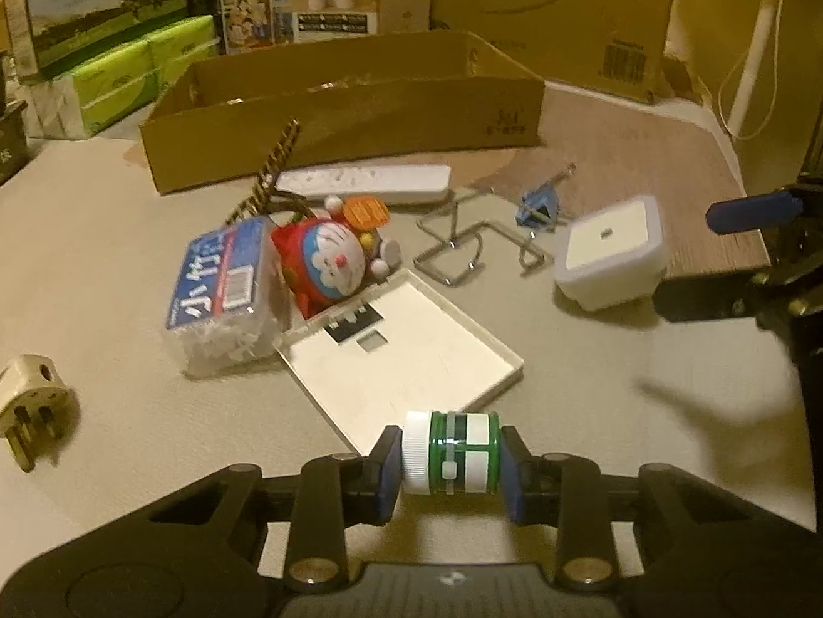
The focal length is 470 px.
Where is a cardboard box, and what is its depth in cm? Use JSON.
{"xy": [368, 96], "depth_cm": 32.3}
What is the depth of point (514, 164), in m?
0.375
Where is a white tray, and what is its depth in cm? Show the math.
Location: (434, 359)
Endpoints: (317, 406), (472, 320)
Size in the image = √((472 - 317)² + (406 - 320)²) = 177 px
Physical size ≈ 8.7 cm
Depth = focal length × physical size / size in the image = 470 × 8.7 / 177 = 23.1 cm
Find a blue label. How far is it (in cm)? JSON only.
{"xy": [218, 269], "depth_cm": 21.0}
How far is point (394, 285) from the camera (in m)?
0.254
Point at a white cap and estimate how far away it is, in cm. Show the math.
Location: (417, 422)
Endpoints: (415, 493), (417, 411)
Size in the image = √((417 - 415)² + (493 - 411)²) = 82 px
Physical size ≈ 2.5 cm
Depth = focal length × physical size / size in the image = 470 × 2.5 / 82 = 14.3 cm
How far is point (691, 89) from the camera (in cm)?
63.1
